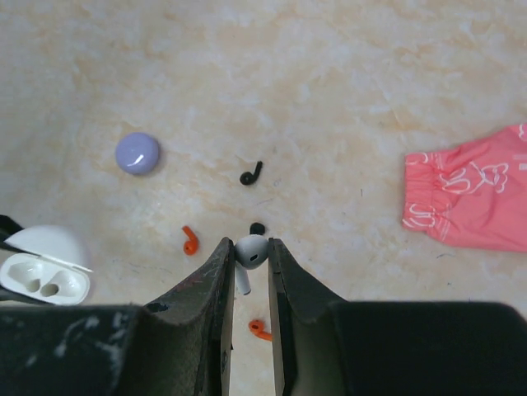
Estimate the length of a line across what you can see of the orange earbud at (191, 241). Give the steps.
True size ≈ 2.9 cm
Endpoints: (190, 227), (192, 254)
Apparent size = √((192 − 190)² + (254 − 227)²) = 27 px
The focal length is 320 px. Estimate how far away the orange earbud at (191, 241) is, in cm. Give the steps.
Depth = focal length × true size / apparent size = 320 × 2.9 / 27 = 34.4 cm
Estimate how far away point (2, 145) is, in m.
0.40
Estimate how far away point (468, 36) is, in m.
0.38
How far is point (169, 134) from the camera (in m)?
0.38
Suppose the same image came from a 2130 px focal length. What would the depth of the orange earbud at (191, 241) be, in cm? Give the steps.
Depth = focal length × true size / apparent size = 2130 × 2.9 / 27 = 228.8 cm
